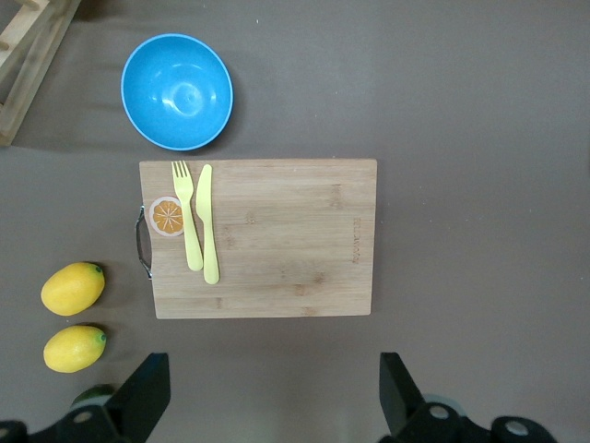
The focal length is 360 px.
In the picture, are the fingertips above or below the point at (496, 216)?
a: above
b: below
b
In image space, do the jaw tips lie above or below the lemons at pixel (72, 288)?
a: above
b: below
b
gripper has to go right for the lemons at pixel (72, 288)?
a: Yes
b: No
b
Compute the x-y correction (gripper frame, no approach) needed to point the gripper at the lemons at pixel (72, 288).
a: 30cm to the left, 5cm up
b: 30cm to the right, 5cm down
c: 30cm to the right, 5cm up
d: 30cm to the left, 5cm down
d
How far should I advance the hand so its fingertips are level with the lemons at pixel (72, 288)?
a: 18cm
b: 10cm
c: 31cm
c
